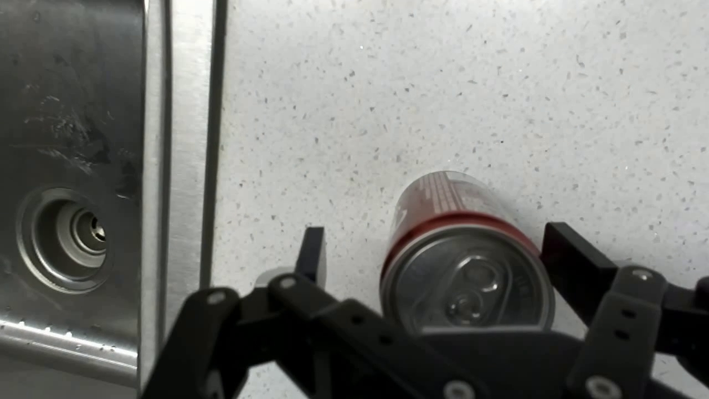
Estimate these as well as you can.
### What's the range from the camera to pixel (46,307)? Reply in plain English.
428 mm, roughly.

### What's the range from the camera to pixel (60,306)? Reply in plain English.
427 mm, roughly.

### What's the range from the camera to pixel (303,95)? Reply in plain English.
221 mm, roughly.

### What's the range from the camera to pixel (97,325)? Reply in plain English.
419 mm, roughly.

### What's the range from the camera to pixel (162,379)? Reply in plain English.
82 mm, roughly.

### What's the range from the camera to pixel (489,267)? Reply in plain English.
125 mm, roughly.

